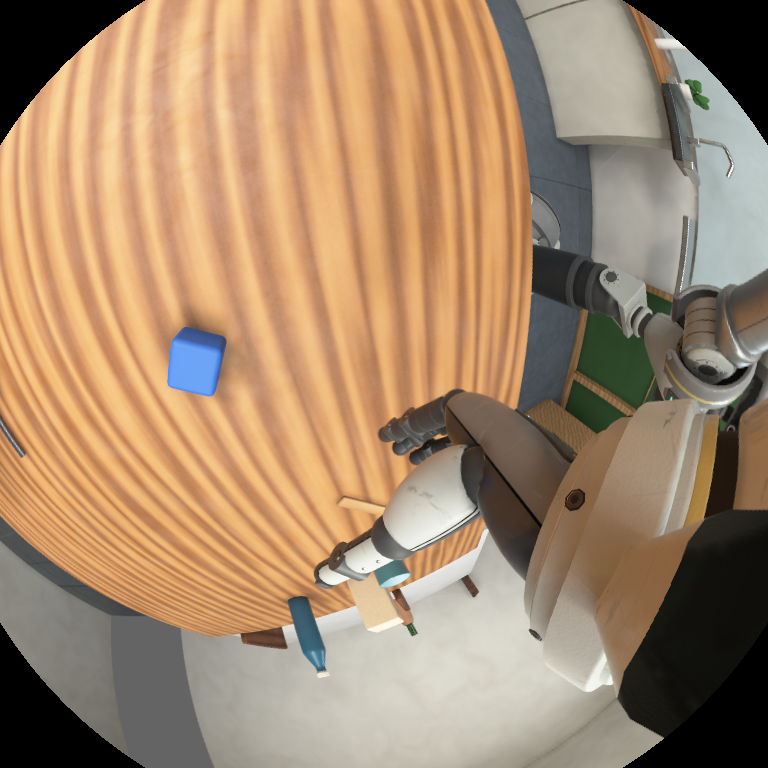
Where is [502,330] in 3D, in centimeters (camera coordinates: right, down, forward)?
(17.9, -8.1, 37.9)

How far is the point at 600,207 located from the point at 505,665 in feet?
13.20

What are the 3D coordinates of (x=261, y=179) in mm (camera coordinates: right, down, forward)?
(-108, -181, 176)

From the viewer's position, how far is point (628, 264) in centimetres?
138.6

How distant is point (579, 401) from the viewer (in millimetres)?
2359

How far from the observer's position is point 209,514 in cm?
33.1

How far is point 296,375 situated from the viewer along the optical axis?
0.29 m

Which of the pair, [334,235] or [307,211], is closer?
[307,211]

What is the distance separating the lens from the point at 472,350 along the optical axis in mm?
373

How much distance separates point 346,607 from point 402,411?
941mm

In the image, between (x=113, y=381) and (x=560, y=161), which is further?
(x=560, y=161)

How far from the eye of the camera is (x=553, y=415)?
2176 mm

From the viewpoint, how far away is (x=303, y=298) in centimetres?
25.0

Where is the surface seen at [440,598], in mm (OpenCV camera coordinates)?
(557, 2115, 2066)

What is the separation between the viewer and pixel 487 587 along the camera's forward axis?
2.05m

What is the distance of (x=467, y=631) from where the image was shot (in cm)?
171.8

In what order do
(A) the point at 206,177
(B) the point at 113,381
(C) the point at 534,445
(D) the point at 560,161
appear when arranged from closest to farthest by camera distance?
(C) the point at 534,445
(A) the point at 206,177
(B) the point at 113,381
(D) the point at 560,161

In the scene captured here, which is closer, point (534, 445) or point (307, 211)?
point (534, 445)

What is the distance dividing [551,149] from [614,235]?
87.4 centimetres

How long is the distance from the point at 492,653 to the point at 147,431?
2982 mm

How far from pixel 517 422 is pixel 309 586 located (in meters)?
0.77

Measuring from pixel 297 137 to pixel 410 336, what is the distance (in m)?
0.25

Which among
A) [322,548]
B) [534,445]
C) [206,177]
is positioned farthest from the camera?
[322,548]
